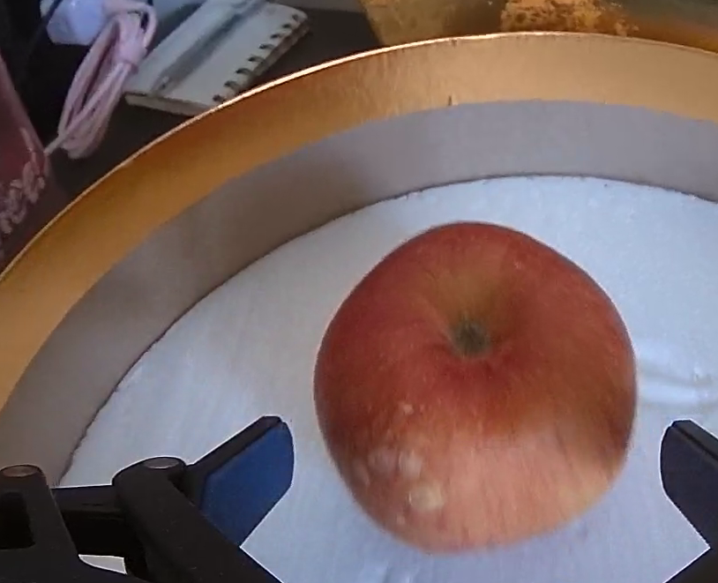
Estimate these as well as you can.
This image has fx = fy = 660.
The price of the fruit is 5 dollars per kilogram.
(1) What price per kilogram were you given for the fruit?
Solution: 5 dollars per kilogram
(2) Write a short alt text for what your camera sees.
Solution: An apple sits on a white surface inside a round, gold-rimmed container, between two gripper fingers.
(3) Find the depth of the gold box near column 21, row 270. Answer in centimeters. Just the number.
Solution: 17.6
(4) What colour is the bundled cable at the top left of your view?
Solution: Light pink
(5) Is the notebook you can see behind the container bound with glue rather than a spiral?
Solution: No, it's spiral-bound.
